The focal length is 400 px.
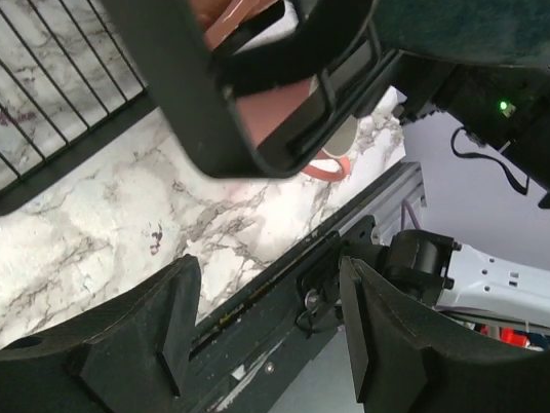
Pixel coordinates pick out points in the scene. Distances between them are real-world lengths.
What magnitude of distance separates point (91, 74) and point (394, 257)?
0.360m

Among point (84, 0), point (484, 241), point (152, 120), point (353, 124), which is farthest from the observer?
point (484, 241)

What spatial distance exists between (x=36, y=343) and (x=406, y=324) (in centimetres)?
7.1

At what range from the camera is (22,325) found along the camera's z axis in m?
0.262

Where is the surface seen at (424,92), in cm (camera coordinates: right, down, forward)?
(9.3, -7.1, 24.9)

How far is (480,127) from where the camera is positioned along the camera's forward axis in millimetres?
253

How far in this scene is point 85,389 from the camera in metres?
0.066

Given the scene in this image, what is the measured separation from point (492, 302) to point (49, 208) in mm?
433

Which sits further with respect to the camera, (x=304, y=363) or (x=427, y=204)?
(x=427, y=204)

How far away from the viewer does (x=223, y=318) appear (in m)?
0.400

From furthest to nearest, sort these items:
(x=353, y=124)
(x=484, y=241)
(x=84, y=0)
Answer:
(x=484, y=241) → (x=353, y=124) → (x=84, y=0)

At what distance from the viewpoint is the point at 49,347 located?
0.223 feet

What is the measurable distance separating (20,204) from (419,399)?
272 millimetres

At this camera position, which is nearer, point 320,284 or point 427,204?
point 320,284

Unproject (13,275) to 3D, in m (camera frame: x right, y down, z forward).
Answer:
(-0.166, 0.044, 0.258)

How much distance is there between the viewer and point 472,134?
0.862 ft

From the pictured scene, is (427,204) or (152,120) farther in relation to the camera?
(427,204)

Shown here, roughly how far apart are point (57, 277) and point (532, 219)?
27.82 inches

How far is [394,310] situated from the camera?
9.1 cm

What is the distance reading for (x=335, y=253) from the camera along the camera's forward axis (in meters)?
0.533

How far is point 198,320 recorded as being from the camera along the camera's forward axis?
37.3 centimetres

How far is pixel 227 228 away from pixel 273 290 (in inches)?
4.02

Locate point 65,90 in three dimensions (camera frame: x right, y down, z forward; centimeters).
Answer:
(-14.4, -7.9, 28.1)
